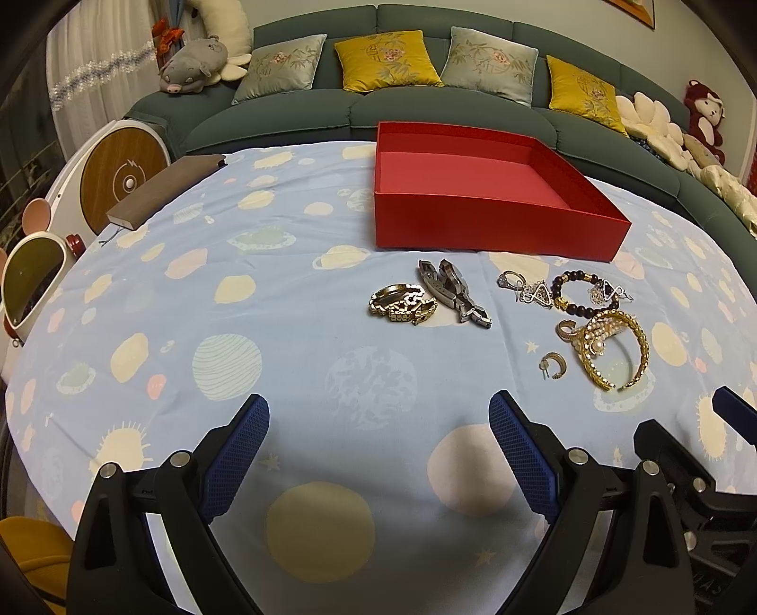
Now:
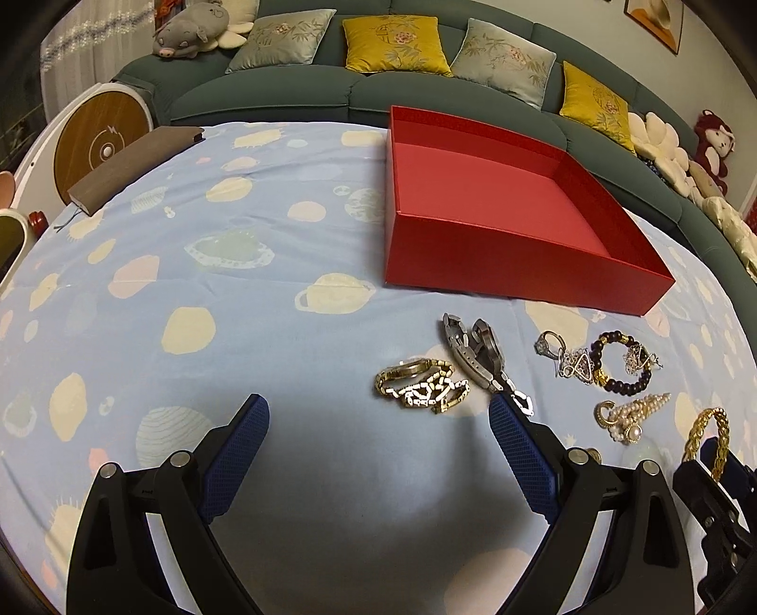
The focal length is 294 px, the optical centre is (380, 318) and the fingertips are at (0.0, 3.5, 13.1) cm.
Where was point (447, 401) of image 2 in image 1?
[420, 312]
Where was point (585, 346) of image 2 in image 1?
[545, 280]
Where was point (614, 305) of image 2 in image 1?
[578, 252]
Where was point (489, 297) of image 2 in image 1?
[459, 251]
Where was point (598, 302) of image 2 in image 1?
[561, 250]
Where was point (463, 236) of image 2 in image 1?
[433, 205]
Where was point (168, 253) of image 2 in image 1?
[214, 246]
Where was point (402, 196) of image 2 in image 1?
[382, 182]
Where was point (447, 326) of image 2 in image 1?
[421, 269]
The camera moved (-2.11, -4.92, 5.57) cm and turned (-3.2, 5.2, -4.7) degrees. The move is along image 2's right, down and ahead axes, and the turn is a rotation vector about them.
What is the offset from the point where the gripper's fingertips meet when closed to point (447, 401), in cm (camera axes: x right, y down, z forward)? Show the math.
In image 1: (420, 312)
Lens distortion: small
With the camera's turn undone = (420, 312) rotated by (3.2, -5.2, 4.7) degrees = (394, 298)
Disparity in y = 298 − 401 = -103 px
Pixels from centre = 298 − 318 = -20 px
Depth = (focal length × move down − pixels from centre × move ahead) / disparity = (294 × (-4.92) − (-20) × 5.57) / (-103) = (-1446.48 − (-111.4)) / (-103) = -1335.08 / (-103) = 13.0 cm
Right of the camera ≈ 3.1 cm
Down from the camera ≈ 3.9 cm
Offset = (right, down, depth) − fingertips = (3.1, 3.9, 13.0) − (0.0, 3.5, 13.1) = (3.1, 0.4, -0.1) cm
Between the fingers? maybe
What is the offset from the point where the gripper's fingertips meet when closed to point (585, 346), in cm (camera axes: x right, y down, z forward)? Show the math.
In image 1: (545, 280)
Lens distortion: too large to triangulate
Depth ≈ 16.1 cm
Right of the camera ≈ 13.8 cm
Down from the camera ≈ 1.9 cm
Offset = (right, down, depth) − fingertips = (13.8, 1.9, 16.1) − (0.0, 3.5, 13.1) = (13.8, -1.6, 3.0) cm
Between the fingers? no
